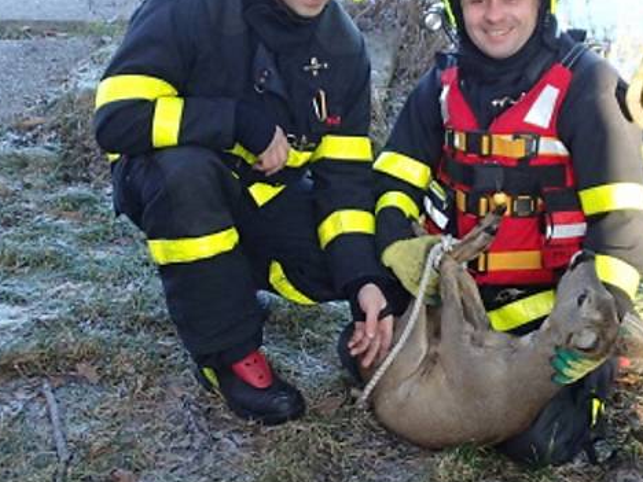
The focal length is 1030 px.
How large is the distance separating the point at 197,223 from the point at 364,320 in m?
0.59

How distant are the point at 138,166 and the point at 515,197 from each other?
44.8 inches

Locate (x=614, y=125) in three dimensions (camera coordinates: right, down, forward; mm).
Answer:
(814, -320, 2866)

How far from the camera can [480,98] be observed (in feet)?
10.1

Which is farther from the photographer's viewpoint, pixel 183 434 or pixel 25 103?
pixel 25 103

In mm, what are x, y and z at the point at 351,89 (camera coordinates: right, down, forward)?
(95, -487, 3335)

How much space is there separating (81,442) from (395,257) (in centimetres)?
105

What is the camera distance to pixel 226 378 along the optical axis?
10.2ft

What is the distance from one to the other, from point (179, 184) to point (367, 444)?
3.04 feet

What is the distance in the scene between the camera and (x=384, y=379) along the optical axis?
299 cm

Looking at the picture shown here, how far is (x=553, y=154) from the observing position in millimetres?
2994

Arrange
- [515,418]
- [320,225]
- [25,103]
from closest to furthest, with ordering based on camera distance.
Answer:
1. [515,418]
2. [320,225]
3. [25,103]

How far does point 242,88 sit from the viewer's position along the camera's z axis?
3.19 meters

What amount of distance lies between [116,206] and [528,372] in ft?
4.72

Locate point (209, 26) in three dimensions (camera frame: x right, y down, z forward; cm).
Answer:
(-33, -64, 310)

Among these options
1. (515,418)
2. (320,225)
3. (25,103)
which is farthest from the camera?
(25,103)

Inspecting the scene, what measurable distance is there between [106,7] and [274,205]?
410 cm

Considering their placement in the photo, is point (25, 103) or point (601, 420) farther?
point (25, 103)

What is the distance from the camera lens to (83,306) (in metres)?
3.65

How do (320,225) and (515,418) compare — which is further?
(320,225)

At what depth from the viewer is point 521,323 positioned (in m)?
3.13

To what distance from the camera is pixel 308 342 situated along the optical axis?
143 inches

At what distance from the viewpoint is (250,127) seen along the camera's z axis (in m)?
3.01
